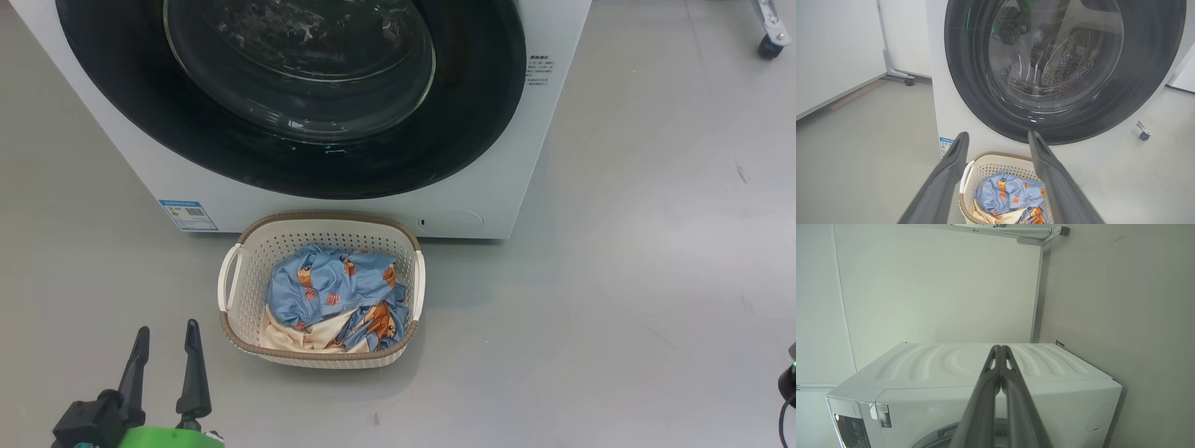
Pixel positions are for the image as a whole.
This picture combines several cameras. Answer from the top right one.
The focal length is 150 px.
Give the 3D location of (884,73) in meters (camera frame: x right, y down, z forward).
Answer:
(-0.628, -0.194, 0.850)

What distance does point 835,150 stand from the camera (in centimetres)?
48.1

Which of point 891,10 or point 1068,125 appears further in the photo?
point 891,10

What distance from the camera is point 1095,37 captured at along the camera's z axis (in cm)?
28.4

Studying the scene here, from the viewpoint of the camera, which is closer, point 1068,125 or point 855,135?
point 1068,125

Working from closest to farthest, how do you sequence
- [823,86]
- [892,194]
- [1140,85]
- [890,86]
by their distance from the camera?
1. [1140,85]
2. [892,194]
3. [823,86]
4. [890,86]

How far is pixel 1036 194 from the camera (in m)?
0.398

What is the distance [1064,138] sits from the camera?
12.84 inches

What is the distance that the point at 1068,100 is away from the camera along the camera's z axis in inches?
13.16

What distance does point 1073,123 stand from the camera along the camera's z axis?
0.316 metres

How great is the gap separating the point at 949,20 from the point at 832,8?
2.295ft

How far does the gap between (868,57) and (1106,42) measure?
0.970 metres

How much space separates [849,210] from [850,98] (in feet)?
1.908

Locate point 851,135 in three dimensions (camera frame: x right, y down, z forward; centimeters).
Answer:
(-52.6, 10.2, 53.9)

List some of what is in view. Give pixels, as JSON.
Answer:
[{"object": "door", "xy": [971, 78]}]

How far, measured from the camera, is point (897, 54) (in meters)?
0.816

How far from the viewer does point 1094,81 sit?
0.302 m

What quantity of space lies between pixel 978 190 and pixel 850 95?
0.824m
